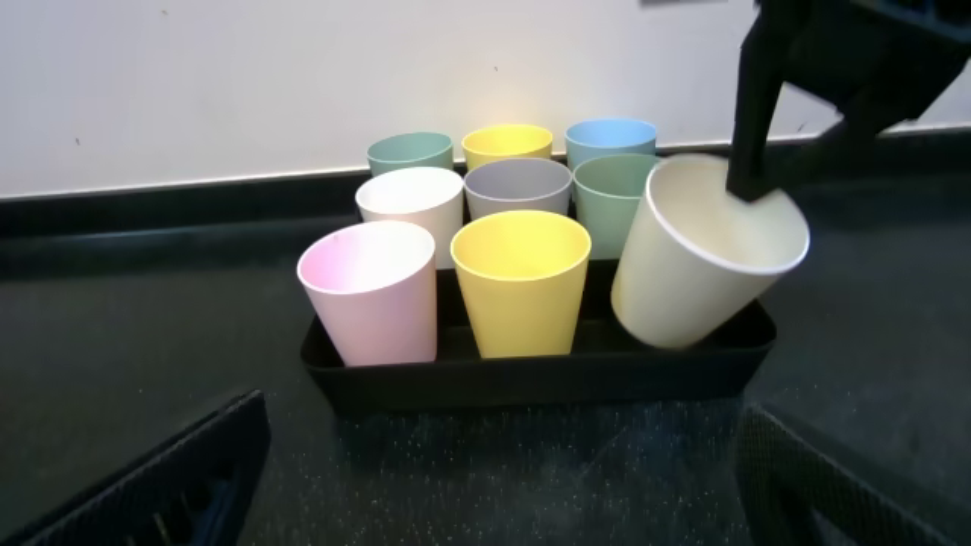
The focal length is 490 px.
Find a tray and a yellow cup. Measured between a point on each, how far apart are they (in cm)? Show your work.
Tray: at (531, 373), depth ≈ 26.7 cm
Yellow cup: at (521, 285), depth ≈ 24.6 cm
Difference across the image ≈ 4.9 cm
Depth difference = 26.7 - 24.6 = 2.1 cm
Total distance = √(difference across the image² + depth difference²) = √(4.9² + 2.1²) = 5.3 cm
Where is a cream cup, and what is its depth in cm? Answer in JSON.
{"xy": [706, 258], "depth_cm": 21.9}
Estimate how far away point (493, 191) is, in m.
0.369
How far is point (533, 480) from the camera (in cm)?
24.8
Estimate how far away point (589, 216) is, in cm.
33.4
